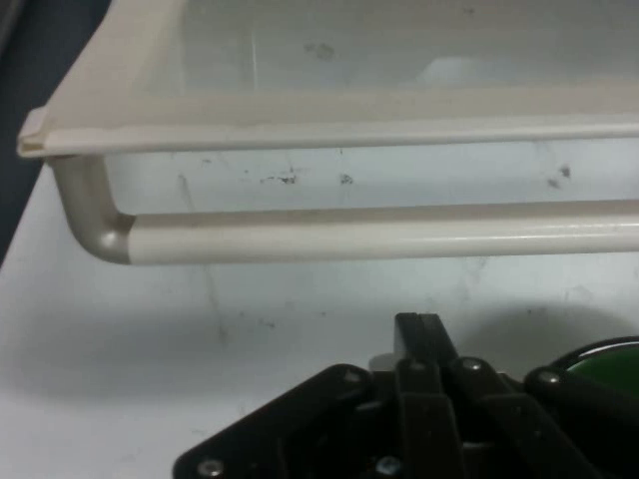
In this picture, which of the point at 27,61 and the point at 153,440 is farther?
the point at 27,61

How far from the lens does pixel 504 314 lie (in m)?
0.338

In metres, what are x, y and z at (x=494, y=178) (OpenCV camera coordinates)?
(0.107, -0.037, 0.371)

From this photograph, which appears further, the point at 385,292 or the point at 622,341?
the point at 385,292

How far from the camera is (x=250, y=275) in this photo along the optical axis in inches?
13.77

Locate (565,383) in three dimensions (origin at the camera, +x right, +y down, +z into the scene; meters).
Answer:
(0.053, 0.031, 0.131)

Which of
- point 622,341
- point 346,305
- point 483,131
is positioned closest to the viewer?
point 483,131

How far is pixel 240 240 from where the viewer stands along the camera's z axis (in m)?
0.225

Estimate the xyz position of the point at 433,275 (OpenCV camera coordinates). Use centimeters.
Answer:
(6.5, 2.1, 34.7)

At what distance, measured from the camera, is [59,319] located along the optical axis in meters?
0.344

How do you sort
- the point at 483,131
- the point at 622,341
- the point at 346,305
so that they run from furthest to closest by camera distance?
the point at 346,305, the point at 622,341, the point at 483,131

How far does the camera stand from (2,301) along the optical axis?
1.146 ft

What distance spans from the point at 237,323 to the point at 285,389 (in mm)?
46

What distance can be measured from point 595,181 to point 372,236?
206 mm

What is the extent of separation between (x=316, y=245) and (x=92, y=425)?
0.591ft

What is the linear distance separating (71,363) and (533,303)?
25.8cm

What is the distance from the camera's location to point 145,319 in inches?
13.49

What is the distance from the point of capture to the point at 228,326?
33.9 cm

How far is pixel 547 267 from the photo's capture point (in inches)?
13.69

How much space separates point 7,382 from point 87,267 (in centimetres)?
7.4

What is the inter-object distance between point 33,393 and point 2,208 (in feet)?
0.380

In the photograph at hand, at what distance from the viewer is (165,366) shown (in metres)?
0.333
